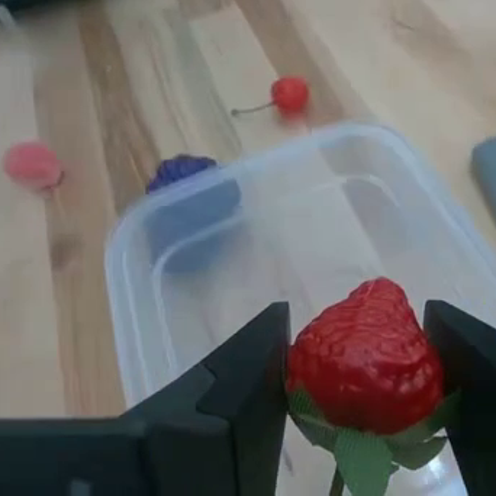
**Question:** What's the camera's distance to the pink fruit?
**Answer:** 29.7 cm

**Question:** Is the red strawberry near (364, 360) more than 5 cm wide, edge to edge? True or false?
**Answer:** False

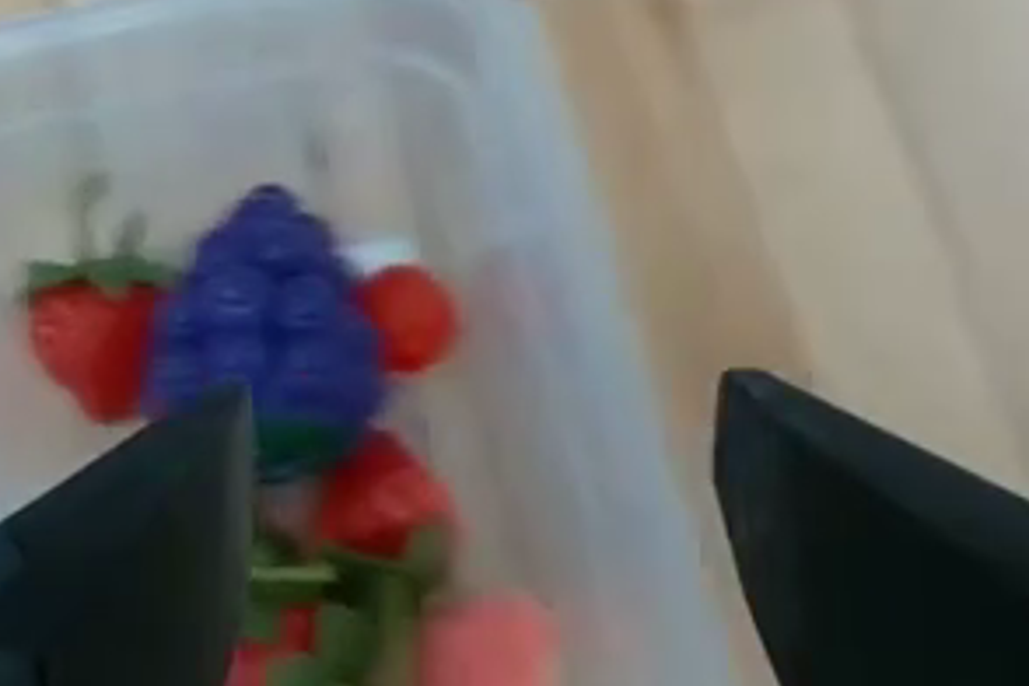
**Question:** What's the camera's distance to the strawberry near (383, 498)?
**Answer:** 22.5 cm

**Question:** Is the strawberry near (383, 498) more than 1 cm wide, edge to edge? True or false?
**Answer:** True

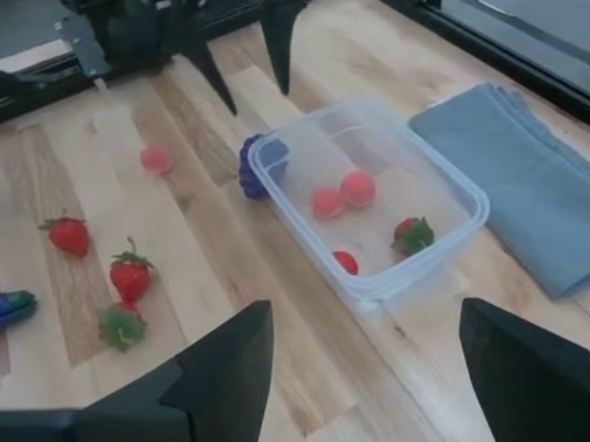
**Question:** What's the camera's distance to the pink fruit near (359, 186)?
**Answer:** 41.0 cm

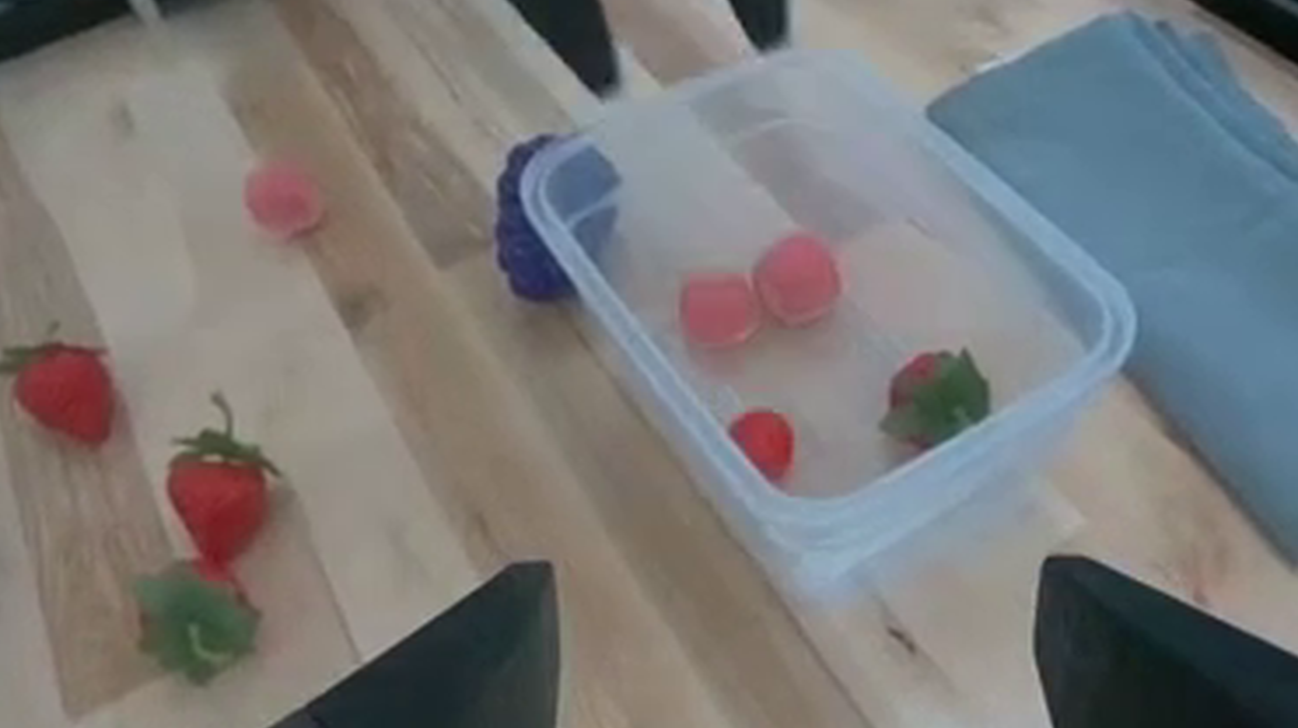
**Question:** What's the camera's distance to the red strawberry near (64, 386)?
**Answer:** 41.5 cm

